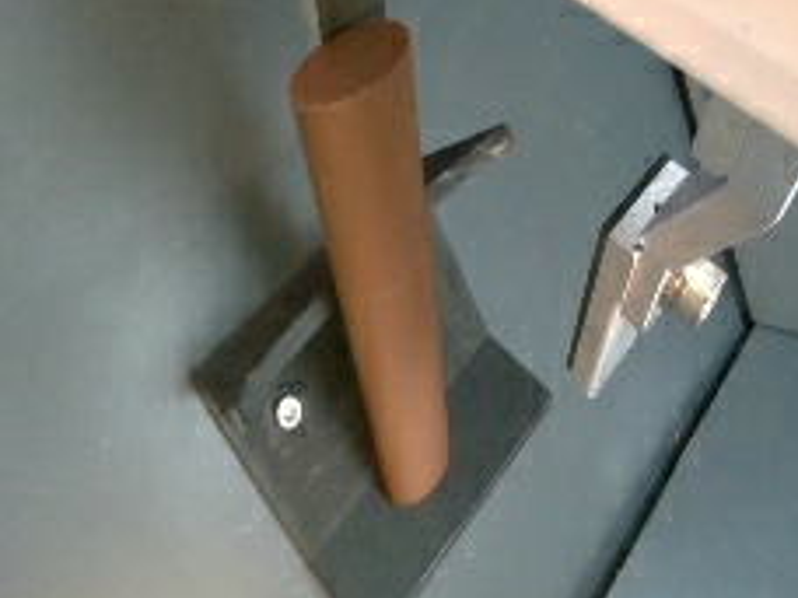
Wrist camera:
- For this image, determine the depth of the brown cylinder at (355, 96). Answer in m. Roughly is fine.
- It's about 0.12m away.
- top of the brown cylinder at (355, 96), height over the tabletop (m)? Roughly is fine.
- It reaches 0.11m.
